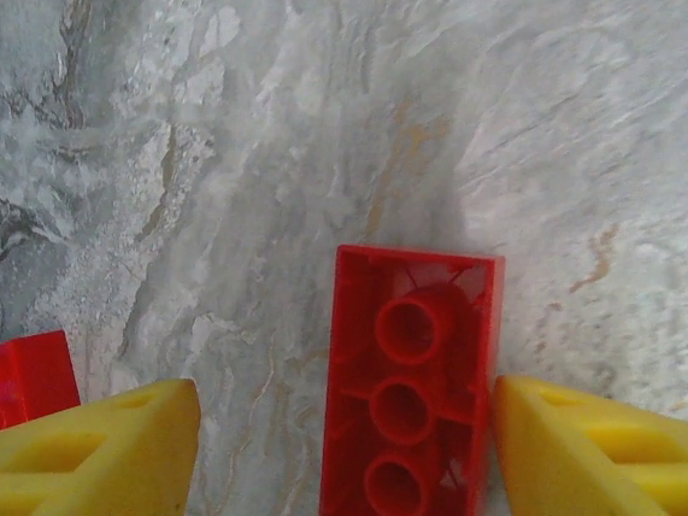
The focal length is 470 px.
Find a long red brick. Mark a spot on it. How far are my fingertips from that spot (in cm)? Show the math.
Where the fingertips would meet: pixel (342, 405), depth: about 9.3 cm
Long red brick: pixel (409, 383), depth: about 9.6 cm
Forward = object depth - fingertip depth = 9.6 - 9.3 = 0.3 cm
Right of the fingertips: about 1.3 cm
Down from the fingertips: about -0.3 cm
Straight-line distance = sqrt(forward^2 + right^2 + down^2) = sqrt(0.3^2 + 1.3^2 + (-0.3)^2) = 1.4 cm
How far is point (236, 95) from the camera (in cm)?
13.9
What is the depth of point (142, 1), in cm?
15.7
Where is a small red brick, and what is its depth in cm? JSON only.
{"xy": [17, 383], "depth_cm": 15.4}
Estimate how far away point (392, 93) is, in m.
0.118
